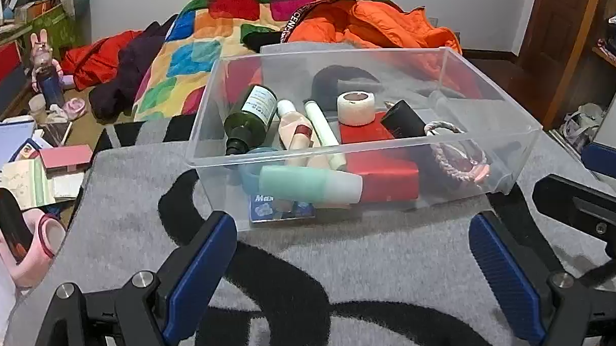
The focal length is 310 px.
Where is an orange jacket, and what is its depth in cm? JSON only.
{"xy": [379, 20], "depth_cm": 57.7}
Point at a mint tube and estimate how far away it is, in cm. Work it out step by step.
Location: (303, 186)
Edges: (258, 182), (362, 190)
Size in the image = sqrt((362 - 258)**2 + (190 - 182)**2) = 104 px
True size ~ 7.0 cm
Distance = focal length * true size / size in the image = 310 * 7.0 / 104 = 20.9 cm
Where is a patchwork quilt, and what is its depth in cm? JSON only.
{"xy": [191, 55], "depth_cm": 64.8}
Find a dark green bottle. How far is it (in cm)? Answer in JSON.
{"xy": [252, 114], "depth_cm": 26.7}
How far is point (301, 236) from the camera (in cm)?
21.1
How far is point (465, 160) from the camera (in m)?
0.219
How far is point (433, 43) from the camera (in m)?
0.686
